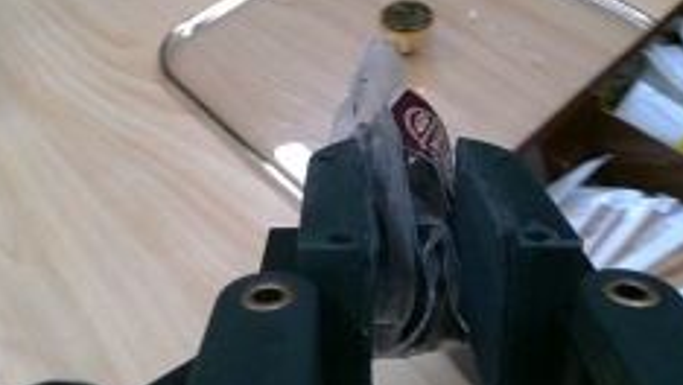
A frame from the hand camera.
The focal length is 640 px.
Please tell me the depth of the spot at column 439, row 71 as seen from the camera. About 384 millimeters.
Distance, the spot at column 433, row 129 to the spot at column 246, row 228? About 227 millimeters.
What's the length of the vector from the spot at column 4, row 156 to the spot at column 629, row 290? About 380 millimeters.
